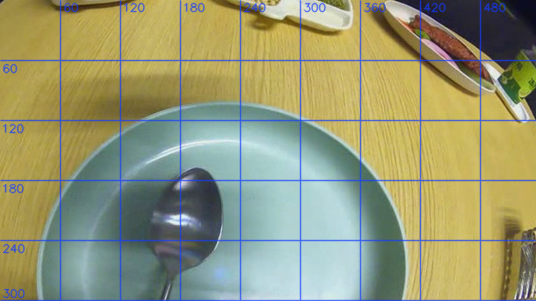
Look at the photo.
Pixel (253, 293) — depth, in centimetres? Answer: The depth is 14.0 cm.
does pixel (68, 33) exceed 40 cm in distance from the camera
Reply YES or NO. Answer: NO.
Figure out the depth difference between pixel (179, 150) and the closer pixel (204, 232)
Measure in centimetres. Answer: Around 2.4 cm deeper.
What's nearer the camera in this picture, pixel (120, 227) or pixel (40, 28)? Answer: Pixel (120, 227) is nearer the lens.
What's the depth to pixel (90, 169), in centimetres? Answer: 13.4 cm.
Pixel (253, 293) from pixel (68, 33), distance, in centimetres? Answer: I'd say 33.4 cm.
